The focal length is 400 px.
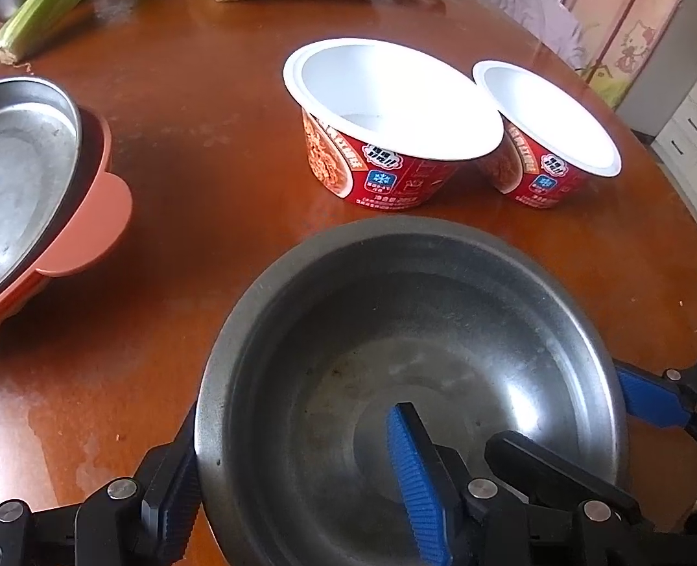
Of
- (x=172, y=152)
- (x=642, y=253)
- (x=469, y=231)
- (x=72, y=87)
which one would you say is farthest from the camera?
(x=642, y=253)

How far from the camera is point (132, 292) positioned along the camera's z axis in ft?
0.495

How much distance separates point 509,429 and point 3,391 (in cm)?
21.0

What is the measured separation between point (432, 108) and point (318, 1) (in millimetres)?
268

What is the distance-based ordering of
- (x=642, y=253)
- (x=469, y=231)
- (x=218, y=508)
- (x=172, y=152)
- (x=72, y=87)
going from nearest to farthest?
(x=218, y=508) < (x=469, y=231) < (x=172, y=152) < (x=72, y=87) < (x=642, y=253)

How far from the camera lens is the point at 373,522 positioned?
119 millimetres

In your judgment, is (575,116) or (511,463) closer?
(511,463)

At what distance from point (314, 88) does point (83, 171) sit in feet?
0.389

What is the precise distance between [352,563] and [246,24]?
1.283ft

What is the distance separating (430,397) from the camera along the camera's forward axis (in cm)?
14.9

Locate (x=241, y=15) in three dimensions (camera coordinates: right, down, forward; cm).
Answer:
(-9.5, -25.9, 31.2)

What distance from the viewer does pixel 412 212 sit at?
8.12 inches

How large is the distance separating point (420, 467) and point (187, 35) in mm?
356

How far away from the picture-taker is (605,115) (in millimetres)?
377

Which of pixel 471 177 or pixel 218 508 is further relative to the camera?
pixel 471 177

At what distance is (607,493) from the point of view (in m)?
0.081

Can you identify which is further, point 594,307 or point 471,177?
point 471,177

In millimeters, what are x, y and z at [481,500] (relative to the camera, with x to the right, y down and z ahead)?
(29, 45, 72)

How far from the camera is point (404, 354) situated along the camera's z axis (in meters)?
0.152

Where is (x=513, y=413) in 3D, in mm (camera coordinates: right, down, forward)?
(68, 51, 147)

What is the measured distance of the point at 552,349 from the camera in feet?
0.464

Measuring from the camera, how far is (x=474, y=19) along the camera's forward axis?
0.444 meters

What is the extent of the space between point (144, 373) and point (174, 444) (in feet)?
0.189
